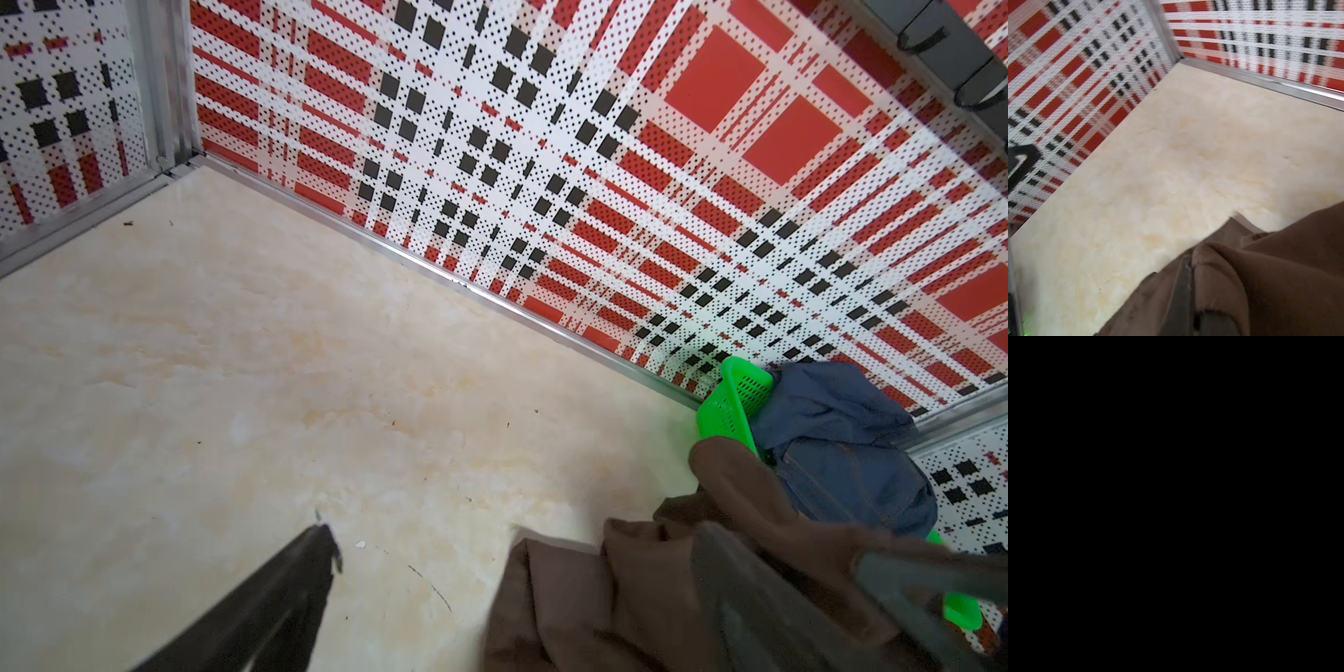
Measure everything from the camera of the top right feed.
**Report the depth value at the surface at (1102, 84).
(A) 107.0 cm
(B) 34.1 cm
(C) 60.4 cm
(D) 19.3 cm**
(C) 60.4 cm

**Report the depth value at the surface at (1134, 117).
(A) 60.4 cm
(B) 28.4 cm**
(A) 60.4 cm

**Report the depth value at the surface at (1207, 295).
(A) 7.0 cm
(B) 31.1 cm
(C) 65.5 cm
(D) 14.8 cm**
(A) 7.0 cm

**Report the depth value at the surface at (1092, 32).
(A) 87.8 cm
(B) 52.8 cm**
(B) 52.8 cm

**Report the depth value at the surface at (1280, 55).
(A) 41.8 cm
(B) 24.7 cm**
(A) 41.8 cm

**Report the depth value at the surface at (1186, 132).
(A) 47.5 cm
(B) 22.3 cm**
(A) 47.5 cm

